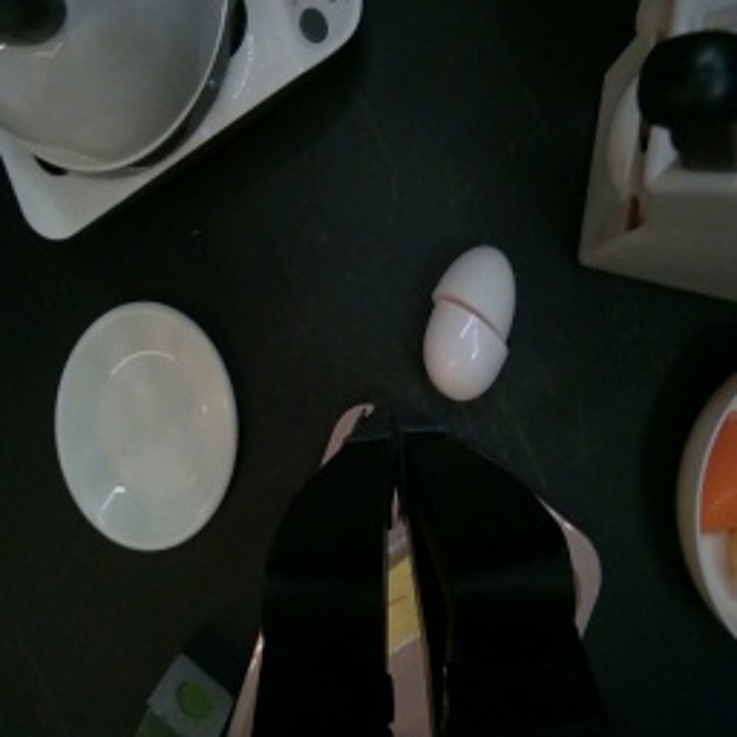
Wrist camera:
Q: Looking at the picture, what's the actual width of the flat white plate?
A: Maybe 104 mm.
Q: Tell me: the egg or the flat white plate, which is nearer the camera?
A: It looks like the egg is nearer.
